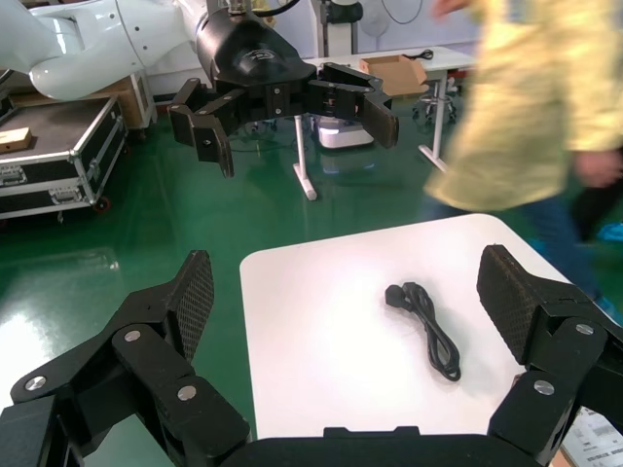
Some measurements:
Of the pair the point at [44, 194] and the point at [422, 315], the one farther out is the point at [44, 194].
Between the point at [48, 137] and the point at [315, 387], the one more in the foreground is the point at [315, 387].
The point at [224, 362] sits 5.4 ft from the camera.
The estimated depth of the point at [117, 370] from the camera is 0.3 ft.
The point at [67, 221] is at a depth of 8.6 ft.
